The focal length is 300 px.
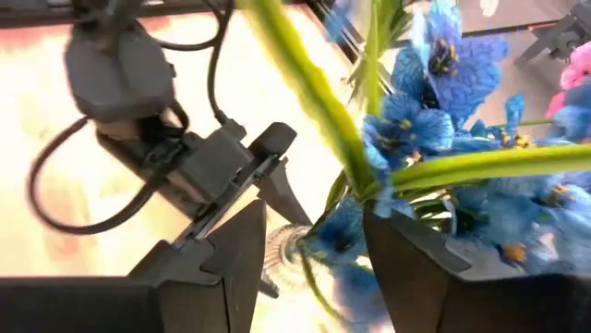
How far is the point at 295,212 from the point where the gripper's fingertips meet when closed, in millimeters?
161

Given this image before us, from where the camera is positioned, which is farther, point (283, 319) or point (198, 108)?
point (198, 108)

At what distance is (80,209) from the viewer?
313 mm

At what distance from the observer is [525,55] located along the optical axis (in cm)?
269.2

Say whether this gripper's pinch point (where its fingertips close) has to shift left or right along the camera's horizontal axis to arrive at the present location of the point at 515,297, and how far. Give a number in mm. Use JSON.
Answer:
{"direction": "right", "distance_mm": 22}

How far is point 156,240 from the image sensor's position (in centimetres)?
31.9

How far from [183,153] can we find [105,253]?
0.152m

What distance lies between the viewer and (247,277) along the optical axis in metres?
0.076

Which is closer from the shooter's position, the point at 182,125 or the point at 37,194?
the point at 182,125

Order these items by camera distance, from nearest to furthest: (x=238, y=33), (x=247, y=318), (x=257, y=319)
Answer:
(x=247, y=318) → (x=257, y=319) → (x=238, y=33)

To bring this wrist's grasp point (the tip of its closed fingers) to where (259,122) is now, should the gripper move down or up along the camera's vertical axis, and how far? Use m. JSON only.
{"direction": "up", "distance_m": 0.080}

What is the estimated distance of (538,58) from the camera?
2734mm

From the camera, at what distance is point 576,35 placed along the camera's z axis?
2.464 metres

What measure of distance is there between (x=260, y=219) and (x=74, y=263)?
297mm

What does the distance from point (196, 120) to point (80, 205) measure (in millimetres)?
167

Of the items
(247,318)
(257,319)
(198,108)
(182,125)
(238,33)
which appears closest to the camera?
(247,318)

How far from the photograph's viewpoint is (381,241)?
3.51 inches

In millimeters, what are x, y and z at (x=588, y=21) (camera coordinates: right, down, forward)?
(2347, -1137, 2367)

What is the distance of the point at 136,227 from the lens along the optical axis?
31.9cm

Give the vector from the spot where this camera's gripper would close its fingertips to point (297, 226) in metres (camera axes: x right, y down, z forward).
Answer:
(-0.007, 0.036, 0.160)

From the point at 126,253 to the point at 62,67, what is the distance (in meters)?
0.270

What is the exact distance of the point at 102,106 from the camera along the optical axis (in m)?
0.176

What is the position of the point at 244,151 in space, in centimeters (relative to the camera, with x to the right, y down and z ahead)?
(-3.6, -1.0, 21.8)

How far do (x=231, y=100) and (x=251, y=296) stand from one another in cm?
39.1

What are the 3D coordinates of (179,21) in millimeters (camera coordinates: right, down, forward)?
(-189, -236, 490)

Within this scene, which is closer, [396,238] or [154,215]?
[396,238]

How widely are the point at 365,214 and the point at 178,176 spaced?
5.84 inches
